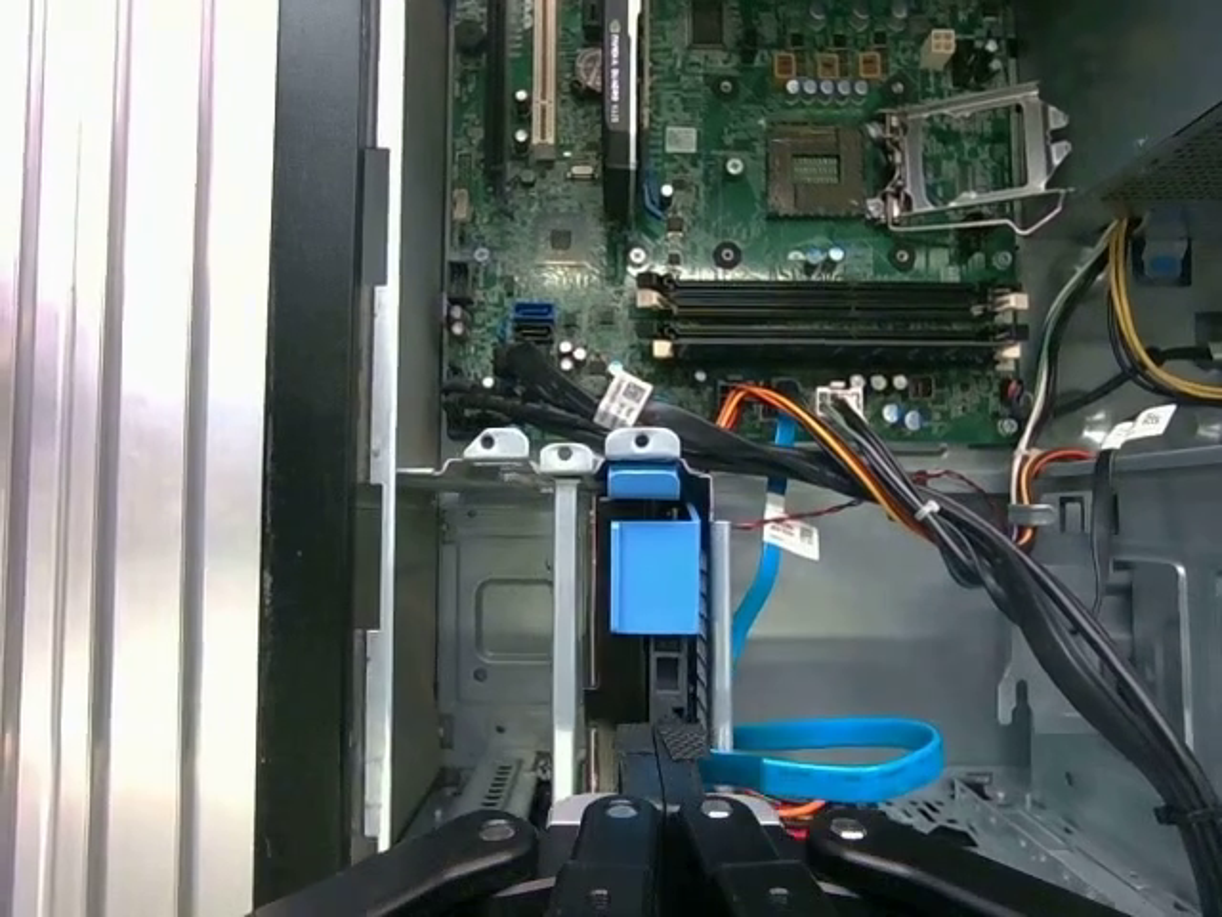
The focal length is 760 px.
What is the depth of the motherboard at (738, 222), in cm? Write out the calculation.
Real size ≈ 22.9 cm
Opposite edges: (451, 222), (1003, 222)
Apparent size = 1003 - 451 = 552 px
Depth = focal length · real size / apparent size = 760 · 22.9 / 552 = 31.5 cm
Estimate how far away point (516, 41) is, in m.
0.326
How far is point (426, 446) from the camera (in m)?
0.275
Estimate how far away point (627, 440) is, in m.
0.176
